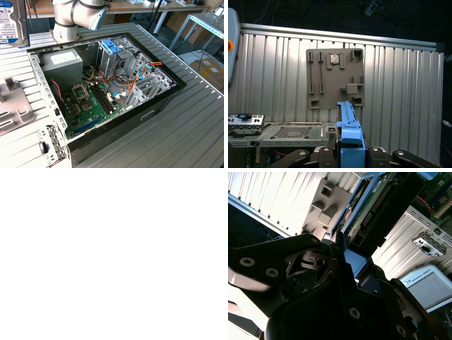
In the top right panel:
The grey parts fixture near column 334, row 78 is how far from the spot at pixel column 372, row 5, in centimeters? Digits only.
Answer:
120.7
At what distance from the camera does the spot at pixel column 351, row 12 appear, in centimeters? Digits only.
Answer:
134.5
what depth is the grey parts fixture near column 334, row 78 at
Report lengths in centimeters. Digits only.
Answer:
50.1
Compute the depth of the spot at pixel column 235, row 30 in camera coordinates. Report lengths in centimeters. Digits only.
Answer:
44.2
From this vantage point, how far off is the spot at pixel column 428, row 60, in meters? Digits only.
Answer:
0.551
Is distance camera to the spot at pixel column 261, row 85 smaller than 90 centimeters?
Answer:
Yep
